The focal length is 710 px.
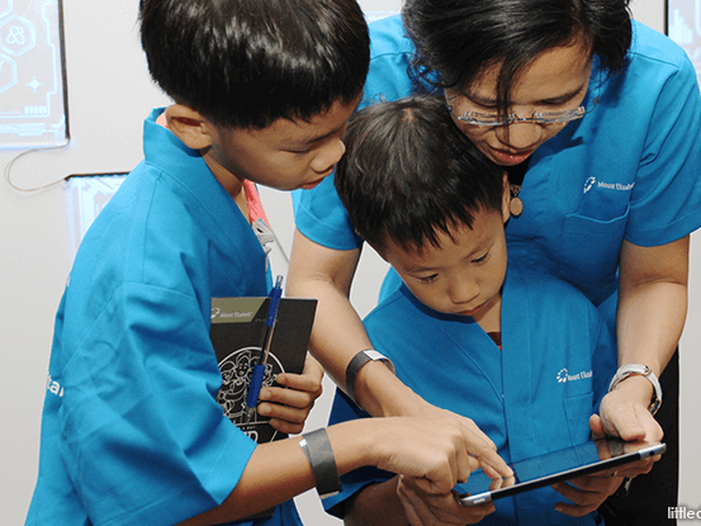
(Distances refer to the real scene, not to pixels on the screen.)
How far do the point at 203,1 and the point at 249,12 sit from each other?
48 millimetres

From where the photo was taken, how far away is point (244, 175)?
2.61ft

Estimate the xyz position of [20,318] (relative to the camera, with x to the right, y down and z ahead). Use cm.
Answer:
(-101, 17, 219)

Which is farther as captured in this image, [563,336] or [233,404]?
[563,336]

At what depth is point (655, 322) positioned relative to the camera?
1131mm

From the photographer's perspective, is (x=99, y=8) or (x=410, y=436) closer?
(x=410, y=436)

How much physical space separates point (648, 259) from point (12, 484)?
204 cm

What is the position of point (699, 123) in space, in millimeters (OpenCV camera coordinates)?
(549, -219, 1099)

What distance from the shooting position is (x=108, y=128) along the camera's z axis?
2109mm

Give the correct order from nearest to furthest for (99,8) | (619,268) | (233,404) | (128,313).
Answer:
(128,313), (233,404), (619,268), (99,8)

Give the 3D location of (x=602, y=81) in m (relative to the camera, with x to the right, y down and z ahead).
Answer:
(0.38, -0.27, 1.05)

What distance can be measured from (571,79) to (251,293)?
48cm

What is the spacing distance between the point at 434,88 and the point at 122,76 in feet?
4.42

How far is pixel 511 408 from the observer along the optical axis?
1035 mm

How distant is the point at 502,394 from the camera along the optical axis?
106cm

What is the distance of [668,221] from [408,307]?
44 cm

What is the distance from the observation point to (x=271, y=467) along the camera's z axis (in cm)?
70

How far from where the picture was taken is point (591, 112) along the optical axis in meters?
1.09

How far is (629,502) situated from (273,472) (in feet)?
3.15

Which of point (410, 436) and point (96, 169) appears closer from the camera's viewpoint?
point (410, 436)

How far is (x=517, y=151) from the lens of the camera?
937 millimetres

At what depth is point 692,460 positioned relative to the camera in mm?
2340

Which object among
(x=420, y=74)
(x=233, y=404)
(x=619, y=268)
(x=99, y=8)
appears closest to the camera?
(x=233, y=404)
